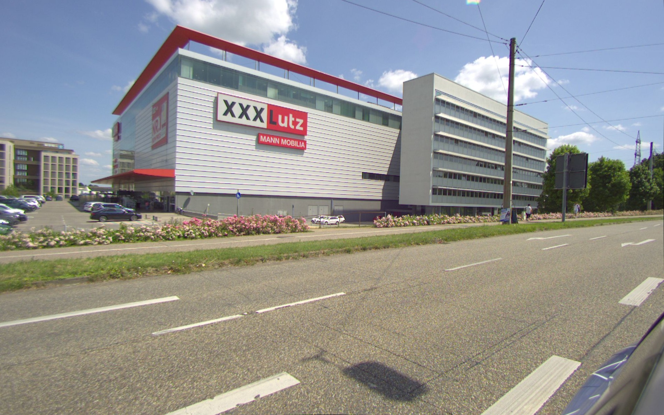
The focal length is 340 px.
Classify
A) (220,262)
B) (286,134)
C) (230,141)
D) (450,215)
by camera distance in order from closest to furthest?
(220,262) → (450,215) → (230,141) → (286,134)

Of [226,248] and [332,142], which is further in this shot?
[332,142]

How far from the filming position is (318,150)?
229ft

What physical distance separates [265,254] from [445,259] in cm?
478

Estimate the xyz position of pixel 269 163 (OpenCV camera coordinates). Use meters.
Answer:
(-10.67, -7.04, 62.93)

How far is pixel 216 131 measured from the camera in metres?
56.6

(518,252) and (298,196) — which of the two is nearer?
(518,252)

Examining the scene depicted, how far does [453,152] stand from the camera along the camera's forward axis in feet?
226

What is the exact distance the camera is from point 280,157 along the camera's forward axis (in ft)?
211

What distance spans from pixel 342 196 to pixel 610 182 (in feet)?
147

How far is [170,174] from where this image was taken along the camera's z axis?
52.4 metres

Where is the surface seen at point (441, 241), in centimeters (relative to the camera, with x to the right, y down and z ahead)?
(458, 148, 1377)

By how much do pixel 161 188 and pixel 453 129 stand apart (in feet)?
186

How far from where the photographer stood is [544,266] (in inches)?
322

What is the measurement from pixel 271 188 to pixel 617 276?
58758 mm

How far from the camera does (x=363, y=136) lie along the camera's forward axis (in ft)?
255

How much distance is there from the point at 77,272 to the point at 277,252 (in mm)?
4351

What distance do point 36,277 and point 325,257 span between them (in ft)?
20.2

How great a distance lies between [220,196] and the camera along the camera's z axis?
5754 centimetres

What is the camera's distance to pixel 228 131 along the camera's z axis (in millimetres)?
57861

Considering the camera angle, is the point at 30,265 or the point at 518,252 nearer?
the point at 30,265

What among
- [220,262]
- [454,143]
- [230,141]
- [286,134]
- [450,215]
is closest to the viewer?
[220,262]

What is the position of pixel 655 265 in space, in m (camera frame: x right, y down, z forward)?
(8.07, 1.46, 8.44)
